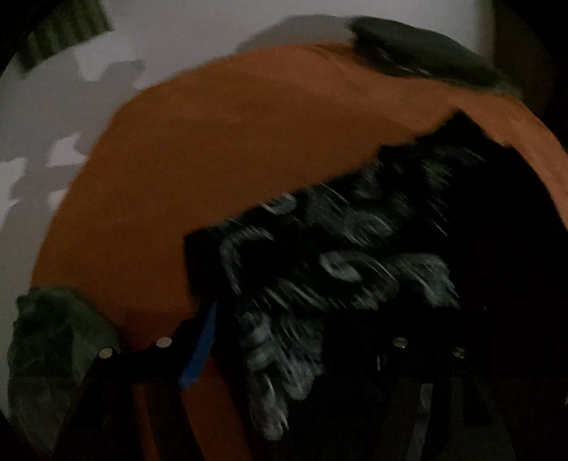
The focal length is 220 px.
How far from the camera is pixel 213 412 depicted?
10.4 centimetres

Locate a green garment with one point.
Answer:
[53, 336]

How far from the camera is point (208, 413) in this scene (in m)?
0.10

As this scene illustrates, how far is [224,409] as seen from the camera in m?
0.10

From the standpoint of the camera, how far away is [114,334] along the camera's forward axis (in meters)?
0.15

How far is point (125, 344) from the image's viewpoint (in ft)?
0.46

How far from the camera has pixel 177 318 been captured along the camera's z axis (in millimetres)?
144
